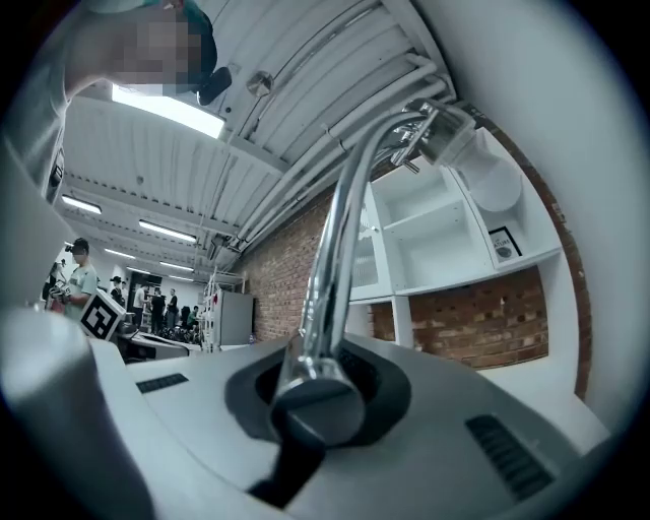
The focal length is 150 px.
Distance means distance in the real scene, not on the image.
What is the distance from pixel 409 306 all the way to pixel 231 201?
9.413 ft

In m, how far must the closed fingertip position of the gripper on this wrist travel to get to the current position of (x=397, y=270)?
0.715

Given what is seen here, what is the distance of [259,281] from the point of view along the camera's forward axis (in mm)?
2456

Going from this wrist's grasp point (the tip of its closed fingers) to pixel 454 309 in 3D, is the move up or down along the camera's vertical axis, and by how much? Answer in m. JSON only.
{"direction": "down", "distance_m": 0.220}

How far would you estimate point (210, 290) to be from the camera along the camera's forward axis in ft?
8.733

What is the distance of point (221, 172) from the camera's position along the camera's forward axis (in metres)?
1.707

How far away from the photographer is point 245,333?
2.054 m

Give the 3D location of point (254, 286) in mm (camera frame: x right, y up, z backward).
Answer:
(-1275, -538, -2572)

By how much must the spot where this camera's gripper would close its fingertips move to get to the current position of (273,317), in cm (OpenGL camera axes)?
(-67.1, -74.0, -176.4)

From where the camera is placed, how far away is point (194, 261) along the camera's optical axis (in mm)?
4208

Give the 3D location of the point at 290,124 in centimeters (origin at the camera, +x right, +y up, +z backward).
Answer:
(-35.8, 137.9, -127.5)

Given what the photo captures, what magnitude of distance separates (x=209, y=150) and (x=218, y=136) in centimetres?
63.0

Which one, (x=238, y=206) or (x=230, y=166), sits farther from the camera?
(x=238, y=206)

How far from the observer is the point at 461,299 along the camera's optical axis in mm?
622

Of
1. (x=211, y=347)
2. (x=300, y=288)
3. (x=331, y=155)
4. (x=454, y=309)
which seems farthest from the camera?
(x=211, y=347)

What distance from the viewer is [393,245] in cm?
78.4

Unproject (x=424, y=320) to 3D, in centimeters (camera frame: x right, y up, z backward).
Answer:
(55.3, -35.7, -73.6)

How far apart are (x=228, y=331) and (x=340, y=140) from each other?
273.5 centimetres

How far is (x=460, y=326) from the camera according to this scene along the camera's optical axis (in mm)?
590

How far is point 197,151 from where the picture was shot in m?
1.330

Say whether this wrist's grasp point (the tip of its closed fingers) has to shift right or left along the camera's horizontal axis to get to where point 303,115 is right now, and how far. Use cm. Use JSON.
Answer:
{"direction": "left", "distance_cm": 21.5}

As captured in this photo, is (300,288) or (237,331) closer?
(300,288)

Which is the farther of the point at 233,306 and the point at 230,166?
the point at 233,306

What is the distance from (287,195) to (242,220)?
1.673 meters

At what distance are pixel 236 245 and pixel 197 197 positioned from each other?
125.6cm

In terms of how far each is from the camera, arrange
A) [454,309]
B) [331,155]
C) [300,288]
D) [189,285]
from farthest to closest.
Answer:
1. [189,285]
2. [300,288]
3. [331,155]
4. [454,309]

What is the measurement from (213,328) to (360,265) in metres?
2.533
